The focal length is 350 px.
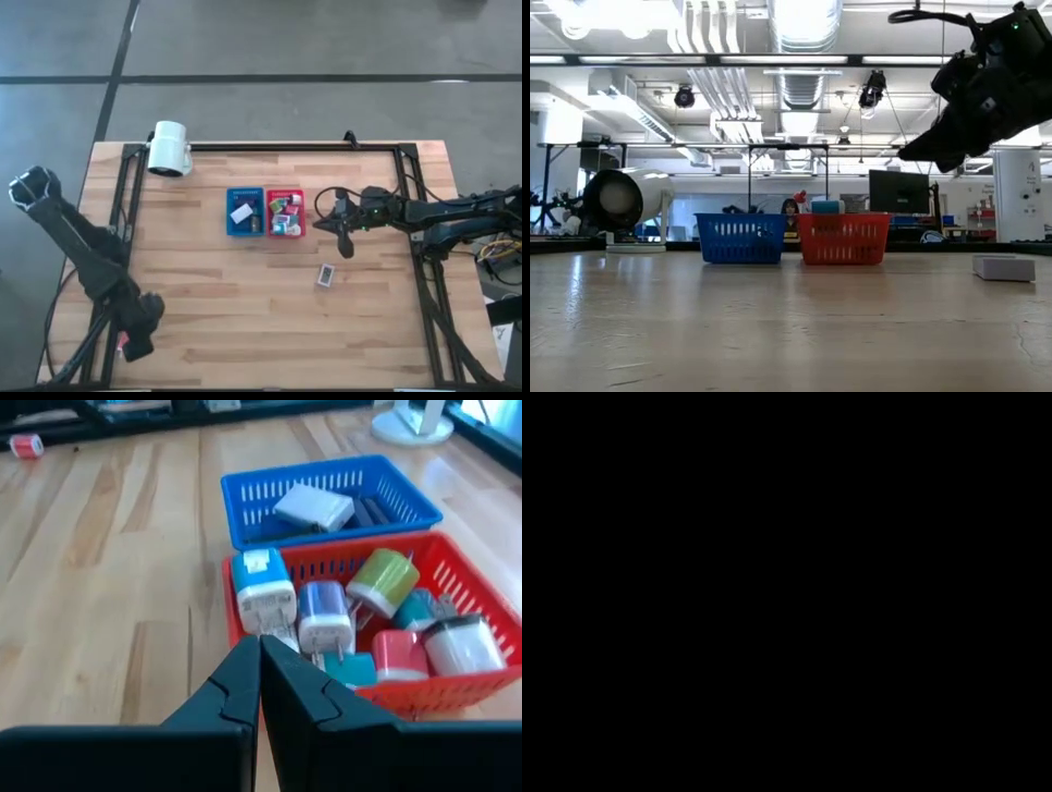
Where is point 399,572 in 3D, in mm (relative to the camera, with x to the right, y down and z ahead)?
(86, -15, 231)

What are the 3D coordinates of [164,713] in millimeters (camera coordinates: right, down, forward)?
(-62, 76, 225)

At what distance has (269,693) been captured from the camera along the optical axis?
0.09m

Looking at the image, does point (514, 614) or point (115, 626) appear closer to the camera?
point (514, 614)

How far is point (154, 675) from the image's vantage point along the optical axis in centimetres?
24.5

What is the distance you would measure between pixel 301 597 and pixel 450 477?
312mm

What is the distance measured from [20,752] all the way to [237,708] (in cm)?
3.5

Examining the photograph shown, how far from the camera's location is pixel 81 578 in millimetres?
318

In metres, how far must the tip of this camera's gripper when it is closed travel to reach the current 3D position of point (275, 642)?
0.01

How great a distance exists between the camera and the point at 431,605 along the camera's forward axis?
0.786 ft

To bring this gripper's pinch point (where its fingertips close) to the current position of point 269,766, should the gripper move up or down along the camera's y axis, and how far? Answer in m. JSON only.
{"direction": "down", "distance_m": 0.079}

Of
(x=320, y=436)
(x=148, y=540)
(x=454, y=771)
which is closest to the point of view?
(x=454, y=771)

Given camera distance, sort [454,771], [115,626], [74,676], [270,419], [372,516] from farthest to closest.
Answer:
[270,419]
[372,516]
[115,626]
[74,676]
[454,771]

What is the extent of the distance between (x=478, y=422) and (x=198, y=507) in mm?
385

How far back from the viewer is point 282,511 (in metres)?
0.32

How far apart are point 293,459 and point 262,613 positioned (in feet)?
1.11

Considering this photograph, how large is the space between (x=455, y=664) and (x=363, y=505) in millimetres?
174

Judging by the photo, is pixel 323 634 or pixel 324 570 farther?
pixel 324 570

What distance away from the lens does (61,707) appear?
0.751 feet

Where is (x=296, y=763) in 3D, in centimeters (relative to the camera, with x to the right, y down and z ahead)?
(0.7, 3.2, 6.9)

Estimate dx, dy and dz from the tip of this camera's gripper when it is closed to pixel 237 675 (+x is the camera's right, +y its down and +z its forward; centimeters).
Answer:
(-0.6, -0.1, -3.3)

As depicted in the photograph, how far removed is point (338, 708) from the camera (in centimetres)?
6.4

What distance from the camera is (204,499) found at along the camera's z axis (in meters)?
0.41

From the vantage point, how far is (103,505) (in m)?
0.41

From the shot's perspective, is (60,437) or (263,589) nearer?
(263,589)

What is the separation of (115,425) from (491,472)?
53.4 centimetres

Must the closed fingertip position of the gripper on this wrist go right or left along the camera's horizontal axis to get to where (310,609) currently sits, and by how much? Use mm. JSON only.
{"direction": "right", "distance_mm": 27}
